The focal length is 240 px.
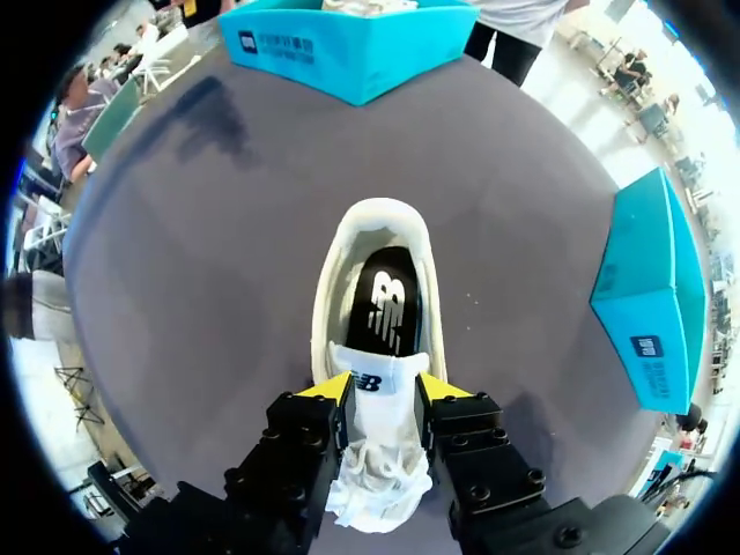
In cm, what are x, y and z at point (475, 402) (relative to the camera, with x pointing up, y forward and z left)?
(-4.8, 8.5, -3.6)

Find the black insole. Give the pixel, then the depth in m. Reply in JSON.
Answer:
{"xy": [390, 303], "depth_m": 0.181}

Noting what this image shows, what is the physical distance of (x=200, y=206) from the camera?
0.22 m

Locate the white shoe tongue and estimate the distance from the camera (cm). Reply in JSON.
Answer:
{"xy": [378, 399], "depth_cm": 12.1}

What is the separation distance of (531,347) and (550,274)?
9.2 centimetres

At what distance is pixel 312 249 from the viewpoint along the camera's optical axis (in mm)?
224

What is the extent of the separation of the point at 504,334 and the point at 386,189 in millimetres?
196

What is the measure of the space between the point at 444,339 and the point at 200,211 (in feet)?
1.01

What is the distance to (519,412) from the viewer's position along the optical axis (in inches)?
8.59

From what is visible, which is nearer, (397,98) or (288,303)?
(288,303)

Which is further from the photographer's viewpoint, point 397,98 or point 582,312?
point 397,98

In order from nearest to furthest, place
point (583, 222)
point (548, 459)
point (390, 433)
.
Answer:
point (390, 433)
point (548, 459)
point (583, 222)

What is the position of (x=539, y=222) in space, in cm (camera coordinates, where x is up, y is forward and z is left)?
(7.8, 25.7, -19.3)

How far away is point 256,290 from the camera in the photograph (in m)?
0.21

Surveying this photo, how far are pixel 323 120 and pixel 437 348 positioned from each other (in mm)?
291

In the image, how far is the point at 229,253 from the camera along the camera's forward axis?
21.4 cm

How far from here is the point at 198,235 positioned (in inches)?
8.38

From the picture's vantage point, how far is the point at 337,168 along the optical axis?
9.46 inches

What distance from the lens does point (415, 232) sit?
0.12 meters
